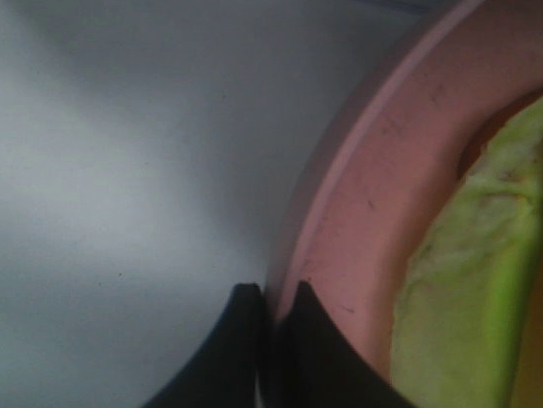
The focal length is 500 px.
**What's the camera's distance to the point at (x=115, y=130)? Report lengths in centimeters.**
21.4 cm

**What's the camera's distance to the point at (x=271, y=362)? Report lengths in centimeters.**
10.1 cm

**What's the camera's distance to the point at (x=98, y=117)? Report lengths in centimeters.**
21.0 cm

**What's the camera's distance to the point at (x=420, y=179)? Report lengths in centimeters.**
12.2 cm

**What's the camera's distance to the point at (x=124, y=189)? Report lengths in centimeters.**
22.1 cm

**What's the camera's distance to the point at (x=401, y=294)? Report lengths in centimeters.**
12.9 cm

